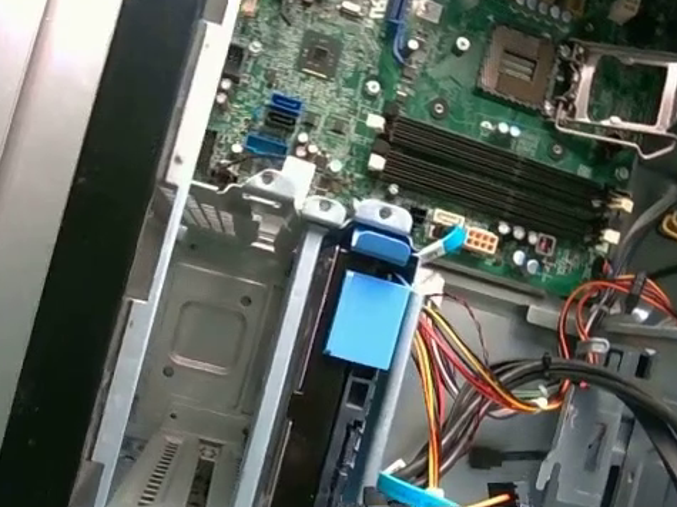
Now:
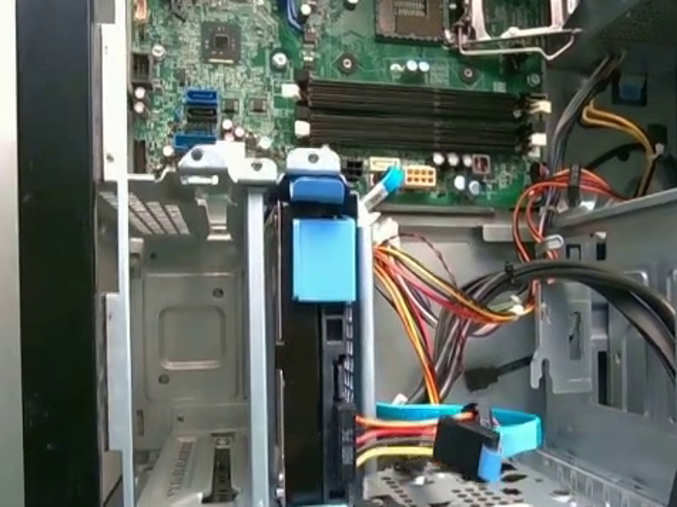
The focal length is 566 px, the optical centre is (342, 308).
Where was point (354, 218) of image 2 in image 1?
[409, 282]
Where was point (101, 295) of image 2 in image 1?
[129, 298]
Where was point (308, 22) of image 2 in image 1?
[412, 57]
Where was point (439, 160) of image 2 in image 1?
[504, 229]
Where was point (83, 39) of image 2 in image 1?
[185, 32]
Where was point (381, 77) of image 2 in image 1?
[468, 131]
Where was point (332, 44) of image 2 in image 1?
[429, 85]
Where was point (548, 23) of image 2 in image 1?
[652, 122]
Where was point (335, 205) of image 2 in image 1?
[394, 266]
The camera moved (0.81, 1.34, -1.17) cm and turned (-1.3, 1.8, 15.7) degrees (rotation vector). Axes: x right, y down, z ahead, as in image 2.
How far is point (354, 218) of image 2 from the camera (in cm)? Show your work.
Same point in image 1: (409, 282)
Lens distortion: small
Without the rotation = (409, 282) rotated by (1.3, -1.8, -15.7) degrees = (380, 255)
Shift in y = 255 - 218 = 37 px
Pixels from centre = 255 - 308 = -53 px
Depth = (focal length · move down - pixels from centre · move ahead) / shift = (566 · 1.34 - (-53) · (-1.17)) / 37 = (758.44 - 62.01) / 37 = 696.43 / 37 = 18.8 cm
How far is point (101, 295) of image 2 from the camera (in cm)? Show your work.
Same point in image 1: (129, 298)
Lens distortion: small
Without the rotation = (129, 298) rotated by (1.3, -1.8, -15.7) degrees = (112, 346)
Shift in y = 346 - 295 = 51 px
Pixels from centre = 346 - 308 = 38 px
Depth = (focal length · move down - pixels from centre · move ahead) / shift = (566 · 1.34 - 38 · (-1.17)) / 51 = (758.44 - (-44.46)) / 51 = 802.9 / 51 = 15.7 cm
